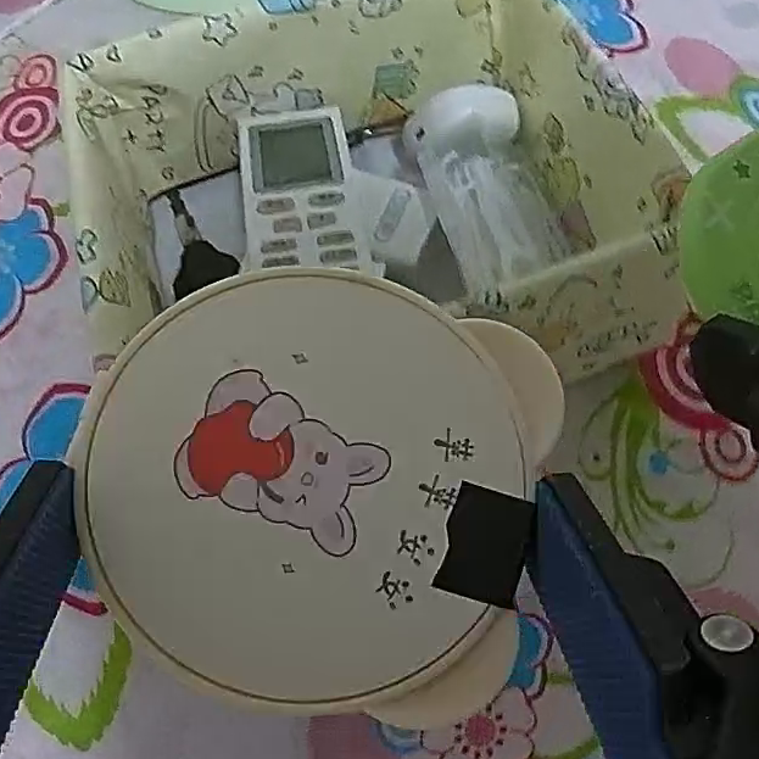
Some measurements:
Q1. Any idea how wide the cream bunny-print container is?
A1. Approx. 6.1 cm.

